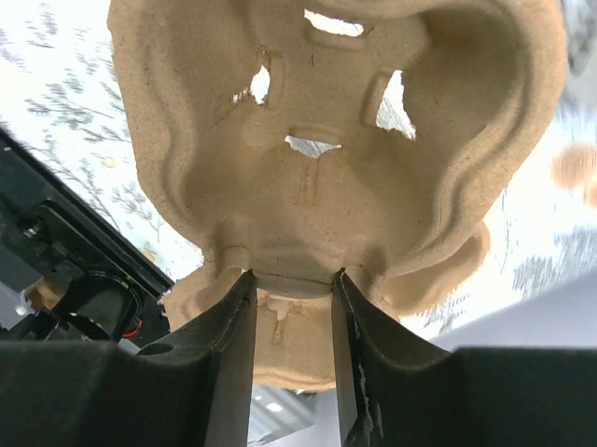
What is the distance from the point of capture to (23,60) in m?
0.251

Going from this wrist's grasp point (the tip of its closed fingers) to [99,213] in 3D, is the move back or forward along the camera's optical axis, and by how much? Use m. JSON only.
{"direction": "forward", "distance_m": 0.167}

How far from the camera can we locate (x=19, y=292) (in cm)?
36.6

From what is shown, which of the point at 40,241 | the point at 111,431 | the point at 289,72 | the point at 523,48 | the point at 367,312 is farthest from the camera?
the point at 40,241

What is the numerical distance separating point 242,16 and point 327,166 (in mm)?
63

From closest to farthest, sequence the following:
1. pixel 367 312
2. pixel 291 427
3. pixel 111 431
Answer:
pixel 111 431
pixel 367 312
pixel 291 427

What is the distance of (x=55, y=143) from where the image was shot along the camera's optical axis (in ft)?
0.928

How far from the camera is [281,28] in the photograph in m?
0.112

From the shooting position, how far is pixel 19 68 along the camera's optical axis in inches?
10.02

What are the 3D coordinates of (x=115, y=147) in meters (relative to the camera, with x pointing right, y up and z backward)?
(-0.143, 0.062, -0.284)

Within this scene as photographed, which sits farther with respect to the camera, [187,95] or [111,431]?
[187,95]

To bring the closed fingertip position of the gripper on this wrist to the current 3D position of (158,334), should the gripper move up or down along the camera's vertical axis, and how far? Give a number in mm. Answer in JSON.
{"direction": "down", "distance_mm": 96}

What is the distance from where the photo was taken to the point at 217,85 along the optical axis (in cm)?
11.0

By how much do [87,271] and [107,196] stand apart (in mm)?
80

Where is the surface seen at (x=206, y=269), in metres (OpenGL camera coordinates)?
(-0.037, -0.017, -0.146)

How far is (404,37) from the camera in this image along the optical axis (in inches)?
4.43

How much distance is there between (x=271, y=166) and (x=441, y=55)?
0.229ft

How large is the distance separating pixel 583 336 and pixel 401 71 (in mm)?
351

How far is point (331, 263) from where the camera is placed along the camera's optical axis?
0.140 meters

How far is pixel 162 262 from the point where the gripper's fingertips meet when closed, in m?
0.230

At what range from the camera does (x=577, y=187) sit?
29.5cm

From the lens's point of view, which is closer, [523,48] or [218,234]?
[523,48]

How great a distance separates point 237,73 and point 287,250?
0.064 m

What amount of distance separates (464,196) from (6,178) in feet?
1.146

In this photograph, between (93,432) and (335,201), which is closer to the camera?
(93,432)

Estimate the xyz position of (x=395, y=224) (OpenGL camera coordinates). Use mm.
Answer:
(36, 1, -137)

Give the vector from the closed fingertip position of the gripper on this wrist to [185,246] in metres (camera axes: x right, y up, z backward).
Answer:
(-0.102, 0.002, -0.183)
